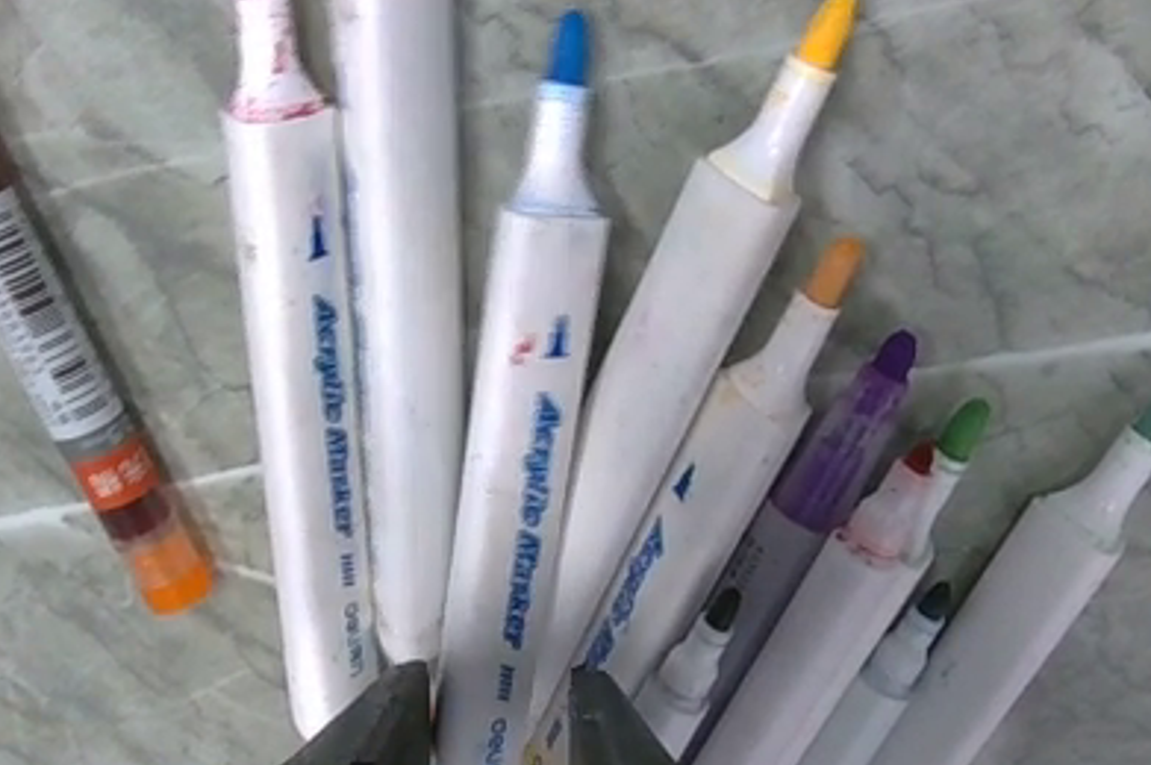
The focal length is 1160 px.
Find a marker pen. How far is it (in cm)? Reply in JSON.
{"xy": [1058, 554], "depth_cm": 14.4}
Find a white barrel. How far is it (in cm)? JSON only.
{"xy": [287, 186], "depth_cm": 12.7}
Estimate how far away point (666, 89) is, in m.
0.126
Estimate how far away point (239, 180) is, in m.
0.126
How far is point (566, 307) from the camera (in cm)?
12.9
